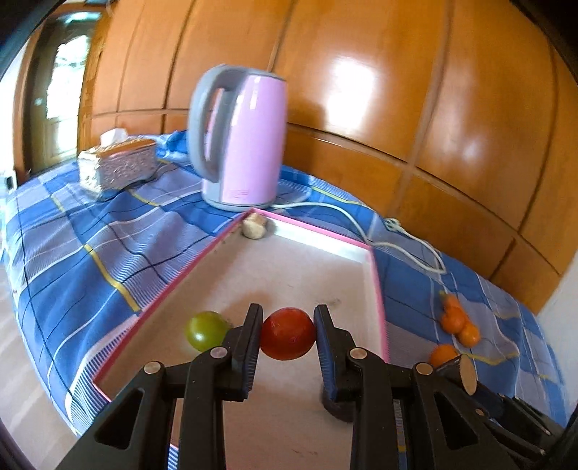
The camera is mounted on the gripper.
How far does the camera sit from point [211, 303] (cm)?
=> Approx. 19.7 centimeters.
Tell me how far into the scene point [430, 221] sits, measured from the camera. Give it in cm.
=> Approx. 45.6 centimeters.
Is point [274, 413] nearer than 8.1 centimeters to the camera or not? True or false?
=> False.
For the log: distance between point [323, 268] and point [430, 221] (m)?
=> Approx. 0.358 meters.
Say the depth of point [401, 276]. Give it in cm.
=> Approx. 31.7 centimeters.
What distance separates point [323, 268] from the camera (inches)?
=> Approx. 11.3 inches.
